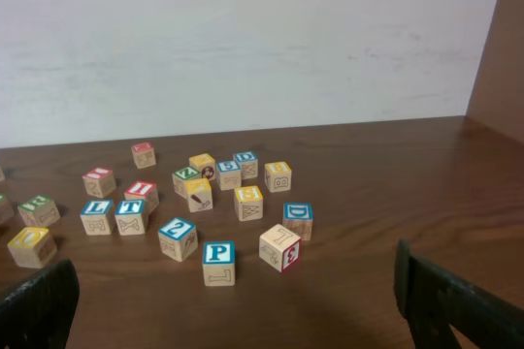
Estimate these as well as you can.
Sweeping across the image from its left edge, which of the pale wooden cube at x=33, y=248 or the yellow-faced cube at x=248, y=195 would the gripper draw level with first?
the pale wooden cube
To switch this shot from landscape to portrait, suppose you rotate it a quarter turn to the left, counterclockwise. Would the pale wooden cube at x=33, y=248 then sit below or above the yellow-faced cube at x=248, y=195?
below
